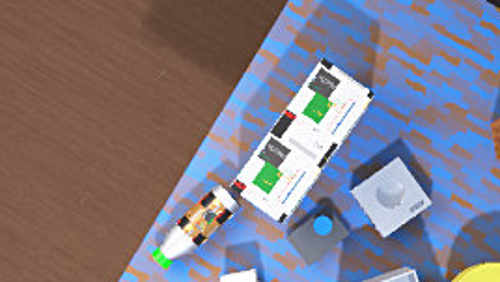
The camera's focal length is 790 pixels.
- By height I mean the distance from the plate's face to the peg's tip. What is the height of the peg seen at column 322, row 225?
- 0.6 inches
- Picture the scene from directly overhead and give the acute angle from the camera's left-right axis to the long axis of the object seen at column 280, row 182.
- 54°
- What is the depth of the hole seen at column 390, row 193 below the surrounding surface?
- 0.8 inches
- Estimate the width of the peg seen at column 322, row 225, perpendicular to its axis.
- 1.0 inches
